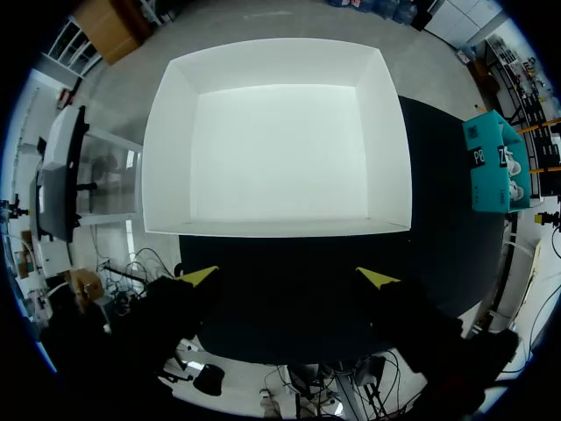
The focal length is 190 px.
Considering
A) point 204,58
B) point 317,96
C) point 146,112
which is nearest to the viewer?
point 204,58

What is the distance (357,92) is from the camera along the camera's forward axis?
33.6 cm

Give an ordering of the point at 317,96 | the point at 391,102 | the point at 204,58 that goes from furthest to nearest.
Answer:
the point at 317,96 > the point at 204,58 > the point at 391,102

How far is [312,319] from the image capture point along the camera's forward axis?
35.6 cm

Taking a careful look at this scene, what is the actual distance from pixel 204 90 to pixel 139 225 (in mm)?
1359

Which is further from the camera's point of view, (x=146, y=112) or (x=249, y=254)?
(x=146, y=112)

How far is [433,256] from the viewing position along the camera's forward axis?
0.349 m

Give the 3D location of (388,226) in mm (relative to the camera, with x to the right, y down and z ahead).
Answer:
(153, 29, 239)

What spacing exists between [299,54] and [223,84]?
6.97 inches

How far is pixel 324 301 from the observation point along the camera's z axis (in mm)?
355

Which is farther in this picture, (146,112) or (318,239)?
(146,112)

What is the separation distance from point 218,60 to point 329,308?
1.835ft

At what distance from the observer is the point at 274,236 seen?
214 millimetres

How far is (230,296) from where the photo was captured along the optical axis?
1.172 ft

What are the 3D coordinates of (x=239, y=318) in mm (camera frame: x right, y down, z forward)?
(-102, 256, 359)

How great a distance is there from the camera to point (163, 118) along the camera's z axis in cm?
23.9

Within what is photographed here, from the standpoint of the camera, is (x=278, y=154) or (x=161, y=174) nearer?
(x=161, y=174)

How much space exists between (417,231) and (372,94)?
12.51 inches

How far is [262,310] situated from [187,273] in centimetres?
18.9

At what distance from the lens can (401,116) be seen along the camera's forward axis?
203 mm

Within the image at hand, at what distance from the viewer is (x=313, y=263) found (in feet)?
1.156

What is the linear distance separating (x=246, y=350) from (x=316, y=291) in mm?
252

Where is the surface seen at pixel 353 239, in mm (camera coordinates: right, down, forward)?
(140, 65, 351)
